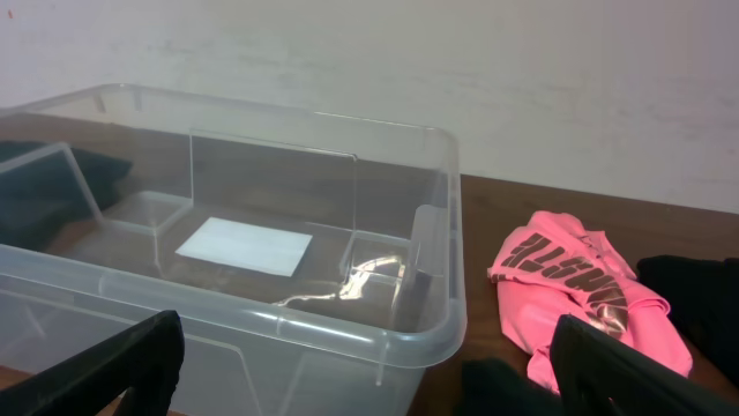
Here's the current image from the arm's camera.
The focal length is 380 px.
Could the gripper sweep through the whole right half of the photo and hit the part of the black garment @ (696, 283)? Answer: Yes.
Sweeping your eyes across from the right edge, would the cloth @ (560, 273) be seen after or before the midpoint? Answer: Before.
Suppose two copies of the cloth @ (560, 273) slid sideways at the same speed in opposite directions. Which way, left or right, is the one that exits the photo last going? Answer: Left.
Moving sideways at a steady speed, the black garment @ (696, 283) would exit the picture slowest by heading which way, left or right? Answer: Left.
